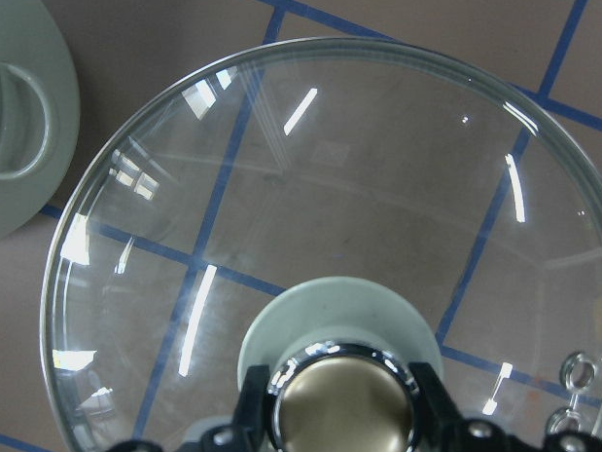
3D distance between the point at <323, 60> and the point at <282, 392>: 0.143 m.
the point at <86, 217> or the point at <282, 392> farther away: The point at <86, 217>.
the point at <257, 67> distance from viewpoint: 0.197 m.
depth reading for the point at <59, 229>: 0.194 m.
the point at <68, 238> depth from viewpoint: 0.198 m.
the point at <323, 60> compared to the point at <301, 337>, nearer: The point at <301, 337>.
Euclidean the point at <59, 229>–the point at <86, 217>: 0.012 m.
